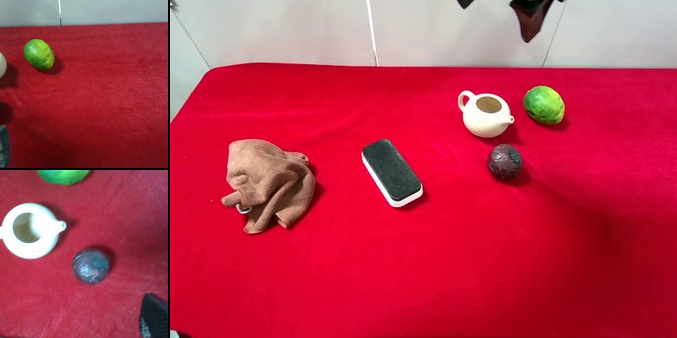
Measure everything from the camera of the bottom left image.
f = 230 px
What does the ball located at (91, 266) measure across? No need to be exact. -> 0.06 m.
